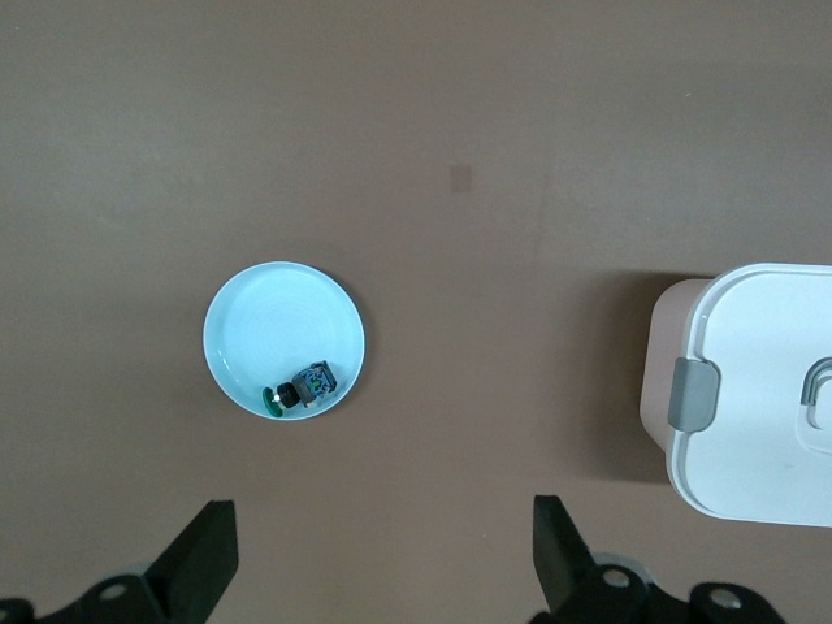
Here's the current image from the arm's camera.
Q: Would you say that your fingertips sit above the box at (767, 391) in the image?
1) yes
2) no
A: 2)
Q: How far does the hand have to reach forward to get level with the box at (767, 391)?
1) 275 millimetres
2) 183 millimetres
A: 1)
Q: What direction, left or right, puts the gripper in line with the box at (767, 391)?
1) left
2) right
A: 2)
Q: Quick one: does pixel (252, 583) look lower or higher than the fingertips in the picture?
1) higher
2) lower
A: 2)
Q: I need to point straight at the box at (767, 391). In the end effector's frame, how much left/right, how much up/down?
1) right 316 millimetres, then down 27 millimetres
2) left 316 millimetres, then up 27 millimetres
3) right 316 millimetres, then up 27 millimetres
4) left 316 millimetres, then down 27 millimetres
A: 1)
